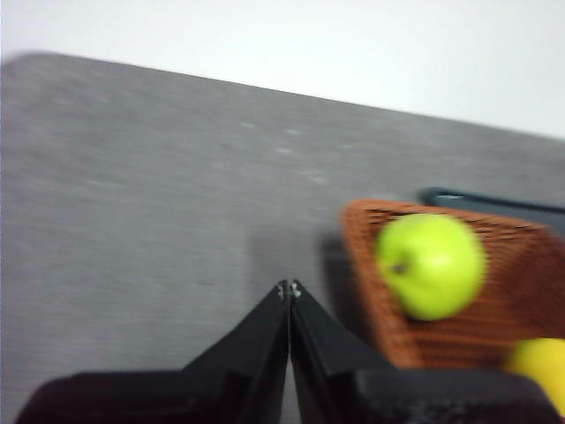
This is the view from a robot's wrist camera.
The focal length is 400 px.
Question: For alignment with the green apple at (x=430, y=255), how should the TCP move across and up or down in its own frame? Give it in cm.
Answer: To line the gripper up with the green apple at (x=430, y=255) in its own frame, it should move 9 cm right and 4 cm down.

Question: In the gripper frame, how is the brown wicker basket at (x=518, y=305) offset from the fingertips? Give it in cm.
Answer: Move the gripper 19 cm right, 12 cm down and 17 cm forward.

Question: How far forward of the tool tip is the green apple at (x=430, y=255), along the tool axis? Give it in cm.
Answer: 11 cm from the fingertips.

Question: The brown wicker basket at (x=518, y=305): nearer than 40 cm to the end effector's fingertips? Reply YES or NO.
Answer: YES.

